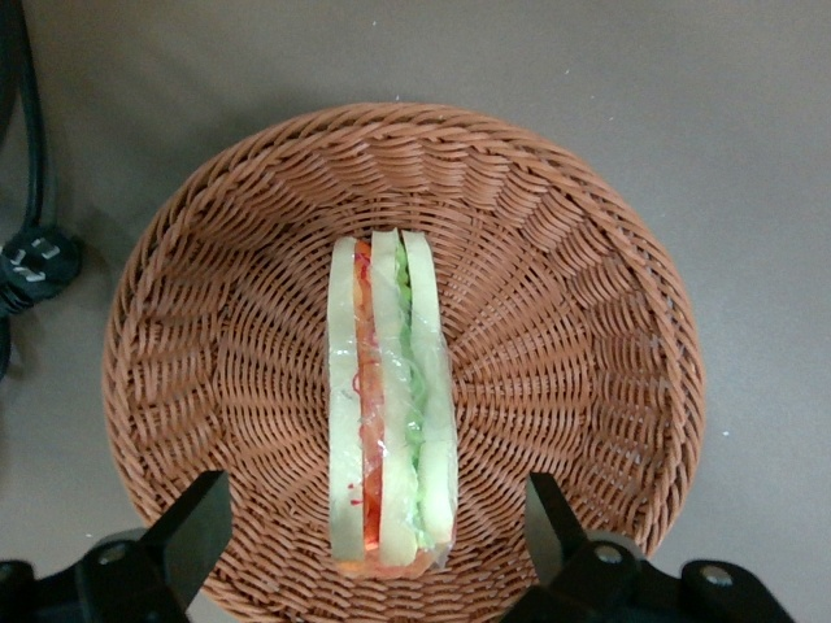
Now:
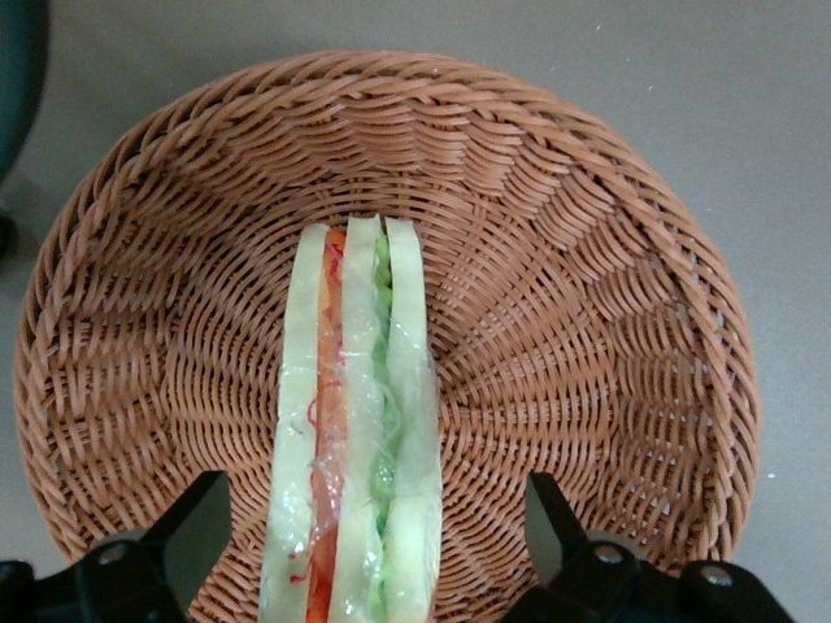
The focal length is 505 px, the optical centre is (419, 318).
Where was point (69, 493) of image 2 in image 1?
[146, 466]
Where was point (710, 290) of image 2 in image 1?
[661, 279]
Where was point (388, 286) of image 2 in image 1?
[408, 285]
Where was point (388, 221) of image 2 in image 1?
[404, 233]
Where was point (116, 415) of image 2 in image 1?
[179, 402]
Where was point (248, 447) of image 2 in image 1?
[289, 426]
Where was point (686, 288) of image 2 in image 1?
[641, 279]
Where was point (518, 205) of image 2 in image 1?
[508, 217]
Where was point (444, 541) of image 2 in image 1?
[456, 500]
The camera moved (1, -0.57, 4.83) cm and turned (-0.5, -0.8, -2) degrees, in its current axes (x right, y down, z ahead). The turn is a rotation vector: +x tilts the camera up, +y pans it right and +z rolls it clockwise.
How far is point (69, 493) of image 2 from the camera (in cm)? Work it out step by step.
In image 1: (146, 466)
Lens distortion: small
Corrected for the turn = (146, 466) rotated by (0.5, 0.8, 2) degrees = (151, 451)
Parallax in x = 151 - 69 = 82 px
Pixels from centre = 151 - 419 = -268 px
Depth = (focal length * move right - pixels from centre * move ahead) / parallax = (505 * 1 - (-268) * 4.83) / 82 = (505 - (-1294.44)) / 82 = 1799.44 / 82 = 21.9 cm
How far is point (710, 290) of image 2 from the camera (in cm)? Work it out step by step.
In image 1: (661, 279)
Lens distortion: small
Corrected for the turn = (661, 279) rotated by (0.5, 0.8, 2) degrees = (671, 283)
Parallax in x = 671 - 710 = -39 px
Pixels from centre = 671 - 419 = 252 px
Depth = (focal length * move right - pixels from centre * move ahead) / parallax = (505 * 1 - 252 * 4.83) / (-39) = (505 - 1217.16) / (-39) = -712.16 / (-39) = 18.3 cm
